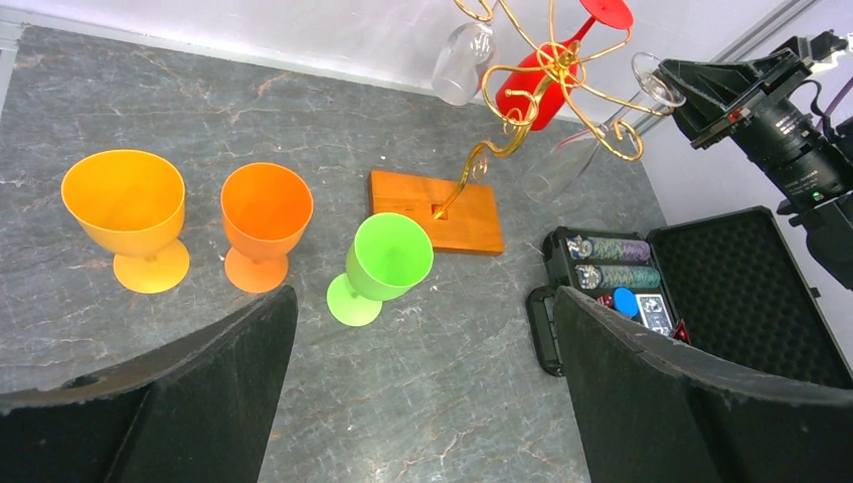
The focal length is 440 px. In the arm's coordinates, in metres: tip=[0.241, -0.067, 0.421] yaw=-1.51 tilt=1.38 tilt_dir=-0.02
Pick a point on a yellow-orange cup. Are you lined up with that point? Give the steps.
Yellow-orange cup: at (123, 185)
Spot straight below the gripper: (288, 418)
Gap right in the picture ≈ -0.190 m
Gap up in the picture ≈ 0.180 m
Picture right, in the arm's axes = (cos(yaw), sin(yaw)) = (cos(-1.51), sin(-1.51)) = (0.061, -0.998)
Picture up, in the arm's axes = (-sin(yaw), cos(yaw)) = (0.998, 0.061)
Move = gap right · picture right + gap up · picture up = -0.190 · (0.061, -0.998) + 0.180 · (0.998, 0.061) = (0.168, 0.201) m
New position = tip + move = (0.241, -0.067) + (0.168, 0.201) = (0.409, 0.134) m
Length of the move = √(0.168² + 0.201²) = 0.262 m
Lined up (within 0.02 m)? 0.262 ≥ 0.02, so no
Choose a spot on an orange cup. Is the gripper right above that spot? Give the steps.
Orange cup: at (268, 201)
Spot straight below the gripper: (288, 418)
Gap right in the picture ≈ -0.064 m
Gap up in the picture ≈ 0.200 m
Picture right, in the arm's axes = (cos(yaw), sin(yaw)) = (cos(-1.51), sin(-1.51)) = (0.061, -0.998)
Picture up, in the arm's axes = (-sin(yaw), cos(yaw)) = (0.998, 0.061)
Move = gap right · picture right + gap up · picture up = -0.064 · (0.061, -0.998) + 0.200 · (0.998, 0.061) = (0.196, 0.076) m
New position = tip + move = (0.241, -0.067) + (0.196, 0.076) = (0.437, 0.009) m
Length of the move = √(0.196² + 0.076²) = 0.210 m
Lined up (within 0.02 m)? 0.210 ≥ 0.02, so no
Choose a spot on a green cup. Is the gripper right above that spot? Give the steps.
Green cup: at (389, 257)
Spot straight below the gripper: (288, 418)
Gap right in the picture ≈ 0.074 m
Gap up in the picture ≈ 0.163 m
Picture right, in the arm's axes = (cos(yaw), sin(yaw)) = (cos(-1.51), sin(-1.51)) = (0.061, -0.998)
Picture up, in the arm's axes = (-sin(yaw), cos(yaw)) = (0.998, 0.061)
Move = gap right · picture right + gap up · picture up = 0.074 · (0.061, -0.998) + 0.163 · (0.998, 0.061) = (0.167, -0.064) m
New position = tip + move = (0.241, -0.067) + (0.167, -0.064) = (0.408, -0.131) m
Length of the move = √(0.167² + (-0.064)²) = 0.179 m
Lined up (within 0.02 m)? 0.179 ≥ 0.02, so no
